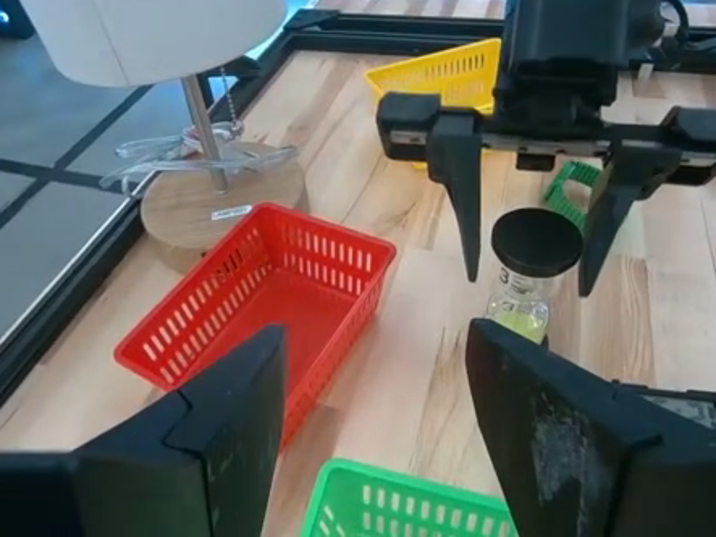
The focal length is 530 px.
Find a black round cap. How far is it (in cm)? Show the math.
Location: (537, 240)
Edge pixels: (493, 228), (579, 257)
Size in the image = √((579 - 493)² + (257 - 228)²) = 91 px
Real size ≈ 4.5 cm
Distance from the camera = focal length × real size / size in the image = 530 × 4.5 / 91 = 26.2 cm
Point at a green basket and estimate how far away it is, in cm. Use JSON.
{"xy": [372, 502], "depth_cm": 24.5}
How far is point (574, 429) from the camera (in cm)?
6.8
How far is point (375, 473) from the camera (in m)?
0.238
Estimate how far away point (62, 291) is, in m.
0.394
